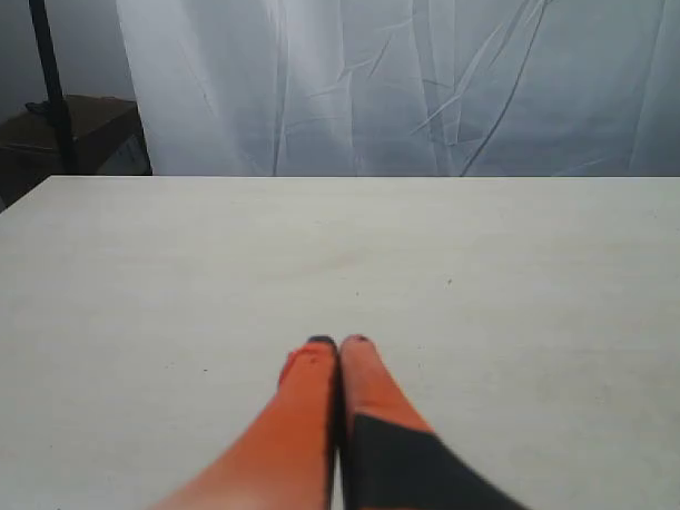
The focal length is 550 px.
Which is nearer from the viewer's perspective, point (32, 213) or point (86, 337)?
point (86, 337)

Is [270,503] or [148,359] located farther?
[148,359]

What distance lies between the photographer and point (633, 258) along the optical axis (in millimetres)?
516

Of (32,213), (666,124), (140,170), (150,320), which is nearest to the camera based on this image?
(150,320)

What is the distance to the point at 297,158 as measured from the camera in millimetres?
818

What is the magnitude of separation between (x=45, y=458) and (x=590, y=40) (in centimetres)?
74.9

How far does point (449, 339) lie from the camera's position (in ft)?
1.392

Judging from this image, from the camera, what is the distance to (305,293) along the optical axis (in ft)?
1.573

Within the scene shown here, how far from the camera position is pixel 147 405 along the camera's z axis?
0.373 m

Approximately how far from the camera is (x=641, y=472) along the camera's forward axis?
0.323 meters

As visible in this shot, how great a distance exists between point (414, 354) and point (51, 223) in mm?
430

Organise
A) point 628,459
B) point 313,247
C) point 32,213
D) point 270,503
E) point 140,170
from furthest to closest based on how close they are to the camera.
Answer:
point 140,170 → point 32,213 → point 313,247 → point 628,459 → point 270,503

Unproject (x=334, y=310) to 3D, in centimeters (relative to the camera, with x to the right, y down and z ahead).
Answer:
(-0.5, 4.6, 45.7)

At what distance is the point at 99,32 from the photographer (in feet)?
2.870

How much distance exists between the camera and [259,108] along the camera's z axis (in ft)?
2.554

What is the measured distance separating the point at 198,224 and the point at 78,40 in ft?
1.685

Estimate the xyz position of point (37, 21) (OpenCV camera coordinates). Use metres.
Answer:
(-0.398, -0.307, 0.712)

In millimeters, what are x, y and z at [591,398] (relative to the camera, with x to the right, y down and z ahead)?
(166, 94, 371)

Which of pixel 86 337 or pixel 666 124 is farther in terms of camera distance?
pixel 666 124

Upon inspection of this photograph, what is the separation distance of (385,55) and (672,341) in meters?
0.505

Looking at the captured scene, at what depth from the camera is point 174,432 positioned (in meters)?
0.354

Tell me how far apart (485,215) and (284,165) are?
34.4 cm

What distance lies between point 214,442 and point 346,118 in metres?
0.552
